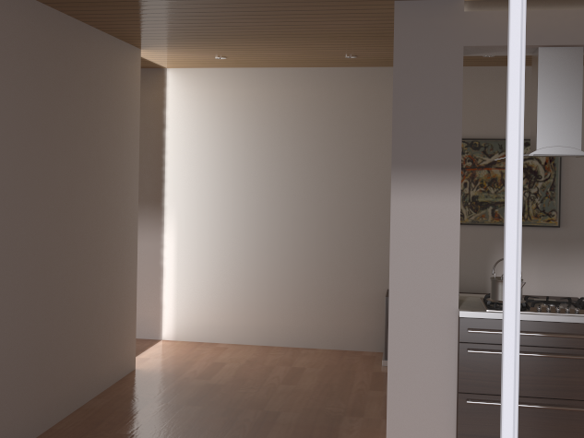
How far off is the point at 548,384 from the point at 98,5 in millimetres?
3493

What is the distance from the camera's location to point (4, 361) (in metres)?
4.66

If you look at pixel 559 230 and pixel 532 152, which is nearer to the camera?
pixel 532 152

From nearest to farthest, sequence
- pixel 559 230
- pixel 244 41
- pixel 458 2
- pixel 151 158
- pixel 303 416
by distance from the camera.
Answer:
pixel 458 2 → pixel 303 416 → pixel 244 41 → pixel 559 230 → pixel 151 158

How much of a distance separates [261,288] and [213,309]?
527 millimetres

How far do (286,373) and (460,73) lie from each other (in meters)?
3.21

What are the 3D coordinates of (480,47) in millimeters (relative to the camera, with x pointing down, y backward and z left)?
(-1004, -4781, -1100)

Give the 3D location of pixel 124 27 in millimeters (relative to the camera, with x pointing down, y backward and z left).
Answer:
(-1372, -5753, 1201)

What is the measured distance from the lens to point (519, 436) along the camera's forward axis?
4726 mm

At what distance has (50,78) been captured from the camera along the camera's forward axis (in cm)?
510

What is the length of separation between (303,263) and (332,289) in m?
0.37

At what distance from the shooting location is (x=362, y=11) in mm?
5102

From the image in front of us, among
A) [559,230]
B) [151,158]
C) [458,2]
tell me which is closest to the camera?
[458,2]

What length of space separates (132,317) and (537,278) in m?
3.67

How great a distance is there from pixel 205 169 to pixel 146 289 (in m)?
1.34

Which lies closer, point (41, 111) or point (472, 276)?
point (41, 111)

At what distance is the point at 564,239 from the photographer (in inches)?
297

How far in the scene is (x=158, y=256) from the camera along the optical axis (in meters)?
8.13

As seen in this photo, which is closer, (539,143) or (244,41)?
(539,143)

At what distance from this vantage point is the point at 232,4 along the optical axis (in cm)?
492

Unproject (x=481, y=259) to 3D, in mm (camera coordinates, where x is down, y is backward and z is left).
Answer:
(372, -7670, -1748)

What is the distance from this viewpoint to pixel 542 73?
4.75 meters

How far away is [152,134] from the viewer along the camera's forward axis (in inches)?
318
